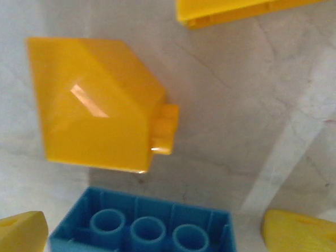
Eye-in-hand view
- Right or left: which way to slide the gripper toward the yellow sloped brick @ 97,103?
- Left
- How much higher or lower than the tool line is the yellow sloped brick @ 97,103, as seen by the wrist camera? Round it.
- 6 centimeters up
